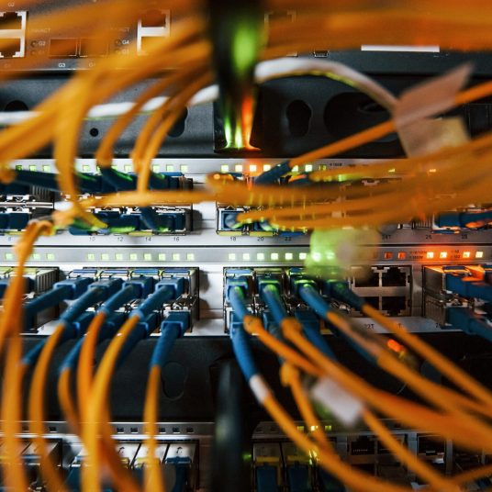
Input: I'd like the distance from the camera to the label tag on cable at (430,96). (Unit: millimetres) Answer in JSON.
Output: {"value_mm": 176}
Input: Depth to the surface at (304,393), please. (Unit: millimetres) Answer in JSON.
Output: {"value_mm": 211}
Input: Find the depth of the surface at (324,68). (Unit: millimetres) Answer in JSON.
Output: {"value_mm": 217}
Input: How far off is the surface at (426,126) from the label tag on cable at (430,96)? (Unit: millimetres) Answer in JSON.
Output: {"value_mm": 28}
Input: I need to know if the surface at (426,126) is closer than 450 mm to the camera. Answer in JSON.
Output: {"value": true}
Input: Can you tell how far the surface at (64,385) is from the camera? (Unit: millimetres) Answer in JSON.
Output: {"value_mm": 209}
